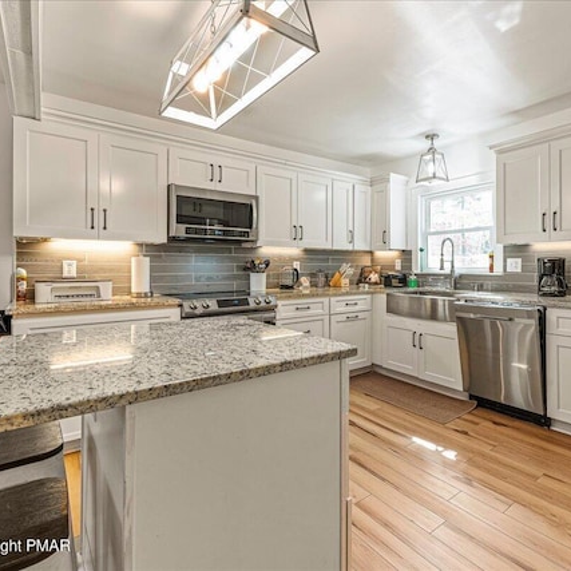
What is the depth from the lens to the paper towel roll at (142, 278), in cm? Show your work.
Edges: (141, 255), (141, 296)
Real size across the view ≈ 33.3 cm
Size in pixels = 296 - 255 = 41 px
Focal length ≈ 390 px
Distance = focal length × real size / size in pixels = 390 × 33.3 / 41 = 316.8 cm
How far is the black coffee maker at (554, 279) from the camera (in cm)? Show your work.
Edges: (552, 257), (552, 296)
Real size across the view ≈ 32.2 cm
Size in pixels = 296 - 257 = 39 px
Distance = focal length × real size / size in pixels = 390 × 32.2 / 39 = 322.0 cm
